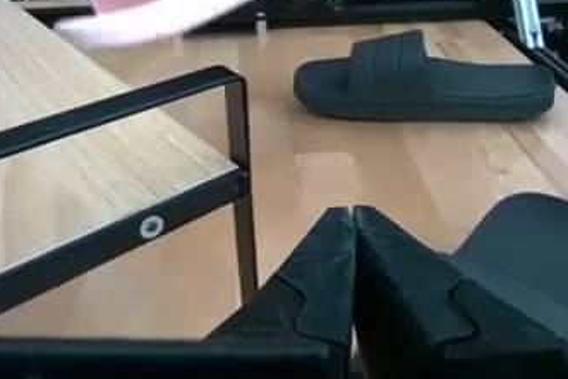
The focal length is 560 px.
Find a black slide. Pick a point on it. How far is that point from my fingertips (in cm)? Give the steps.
Where the fingertips would meet: pixel (349, 235), depth ≈ 11.0 cm
Black slide: pixel (390, 83), depth ≈ 48.5 cm
Forward = object depth - fingertip depth = 48.5 - 11.0 = 37.5 cm
Right of the fingertips ≈ 7.0 cm
Down from the fingertips ≈ -6.7 cm
Total distance = √(forward² + right² + down²) = √(37.5² + 7.0² + (-6.7)²) = 38.7 cm
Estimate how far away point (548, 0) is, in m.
0.757
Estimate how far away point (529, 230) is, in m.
0.330
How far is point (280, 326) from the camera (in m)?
0.062
